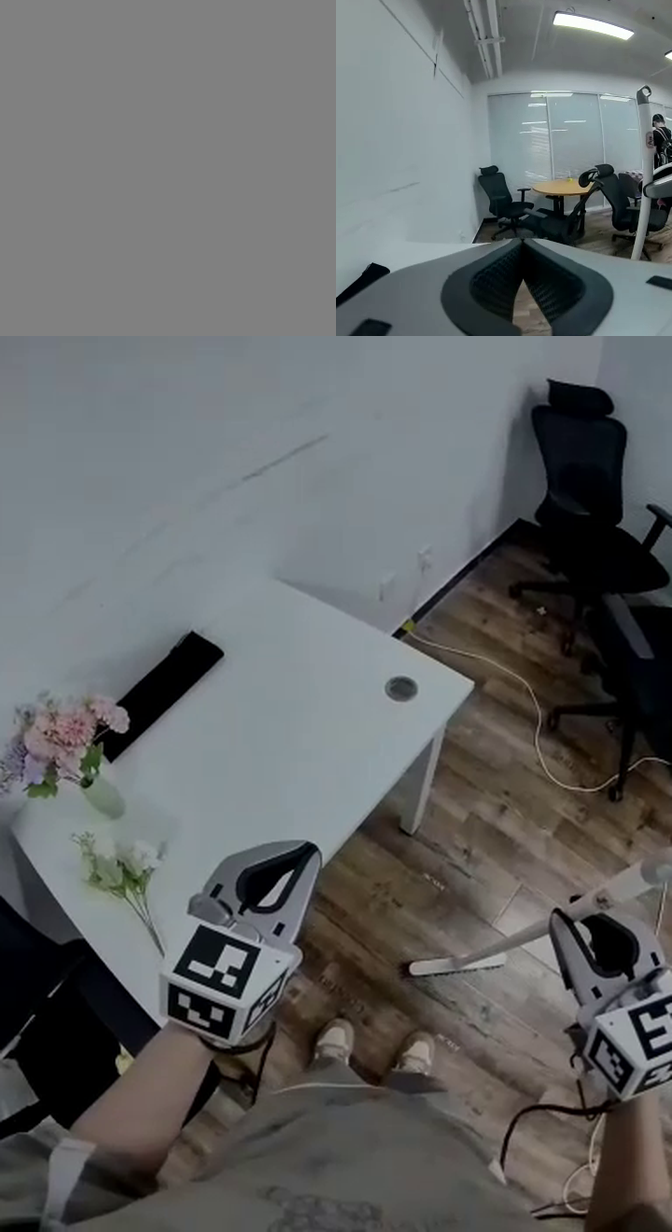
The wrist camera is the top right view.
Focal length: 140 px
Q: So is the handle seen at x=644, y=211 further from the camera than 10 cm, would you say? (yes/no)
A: yes
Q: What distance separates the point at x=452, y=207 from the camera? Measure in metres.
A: 1.443 m or so.
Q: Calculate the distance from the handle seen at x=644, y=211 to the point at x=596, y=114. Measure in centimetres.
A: Around 295.5 cm, point to point.
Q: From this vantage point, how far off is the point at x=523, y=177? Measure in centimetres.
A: About 256.2 cm.
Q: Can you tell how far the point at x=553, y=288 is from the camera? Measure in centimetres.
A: Roughly 6.3 cm.
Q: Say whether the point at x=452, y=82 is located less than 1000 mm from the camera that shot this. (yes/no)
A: no
